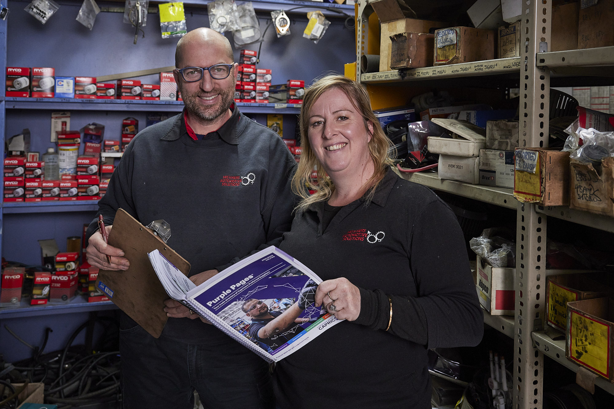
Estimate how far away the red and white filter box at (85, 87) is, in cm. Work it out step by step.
Edges: (74, 87), (96, 87)
True span ≈ 14.4 cm
Apparent span = 96 - 74 = 22 px
Focal length ≈ 460 px
Depth = focal length * true span / apparent span = 460 * 14.4 / 22 = 301.1 cm
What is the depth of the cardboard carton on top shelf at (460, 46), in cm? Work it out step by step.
Edges: (434, 47), (494, 41)
True span ≈ 23.4 cm
Apparent span = sqrt((494 - 434)^2 + (47 - 41)^2) = 60 px
Depth = focal length * true span / apparent span = 460 * 23.4 / 60 = 179.4 cm
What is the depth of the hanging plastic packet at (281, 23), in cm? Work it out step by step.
Edges: (277, 10), (285, 35)
True span ≈ 19.7 cm
Apparent span = sqrt((285 - 277)^2 + (35 - 10)^2) = 26 px
Depth = focal length * true span / apparent span = 460 * 19.7 / 26 = 348.5 cm
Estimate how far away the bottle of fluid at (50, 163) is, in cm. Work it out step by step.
Edges: (50, 147), (51, 180)
True span ≈ 22.4 cm
Apparent span = sqrt((51 - 50)^2 + (180 - 147)^2) = 33 px
Depth = focal length * true span / apparent span = 460 * 22.4 / 33 = 312.2 cm
